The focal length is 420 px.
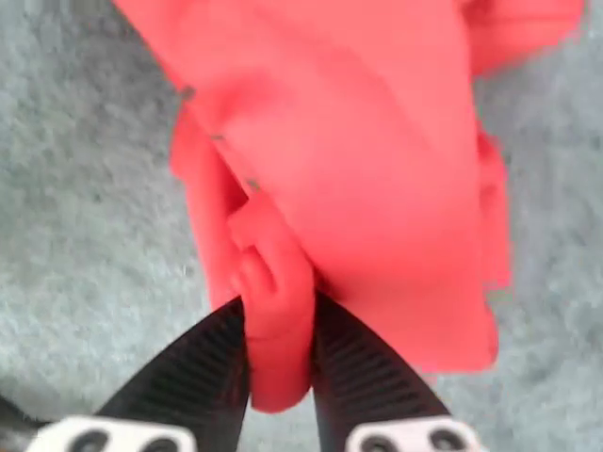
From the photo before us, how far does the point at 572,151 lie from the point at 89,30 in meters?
0.169

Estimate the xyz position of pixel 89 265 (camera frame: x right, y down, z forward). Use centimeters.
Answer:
(-9.8, 1.7, 18.8)

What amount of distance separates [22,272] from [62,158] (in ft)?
0.218

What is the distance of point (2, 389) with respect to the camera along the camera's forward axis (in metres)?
0.238

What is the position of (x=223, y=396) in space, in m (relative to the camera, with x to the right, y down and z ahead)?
(-0.018, 0.035, 0.088)

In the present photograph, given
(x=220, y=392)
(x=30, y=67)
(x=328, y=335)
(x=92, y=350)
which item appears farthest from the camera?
(x=92, y=350)

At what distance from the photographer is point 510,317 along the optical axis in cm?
19.0

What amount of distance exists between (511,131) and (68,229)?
17.7cm

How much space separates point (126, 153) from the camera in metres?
0.160

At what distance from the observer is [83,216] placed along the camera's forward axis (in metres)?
0.175

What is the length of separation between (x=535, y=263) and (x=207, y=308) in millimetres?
143

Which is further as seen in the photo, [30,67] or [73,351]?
[73,351]

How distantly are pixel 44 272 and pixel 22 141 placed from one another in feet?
0.206

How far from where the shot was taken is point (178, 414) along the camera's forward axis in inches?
3.17

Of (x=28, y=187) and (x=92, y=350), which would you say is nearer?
(x=28, y=187)

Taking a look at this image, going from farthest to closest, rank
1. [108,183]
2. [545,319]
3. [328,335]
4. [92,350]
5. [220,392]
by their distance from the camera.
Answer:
[92,350]
[545,319]
[108,183]
[328,335]
[220,392]

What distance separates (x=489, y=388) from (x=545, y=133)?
0.431ft

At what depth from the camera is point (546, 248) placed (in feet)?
0.560

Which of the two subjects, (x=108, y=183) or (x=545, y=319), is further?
(x=545, y=319)

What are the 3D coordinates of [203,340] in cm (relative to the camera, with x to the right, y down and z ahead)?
(-2.6, 2.7, 10.2)

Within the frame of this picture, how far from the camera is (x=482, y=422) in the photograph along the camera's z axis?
0.226m

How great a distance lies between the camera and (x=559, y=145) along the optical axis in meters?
0.150

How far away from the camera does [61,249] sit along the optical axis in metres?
0.185
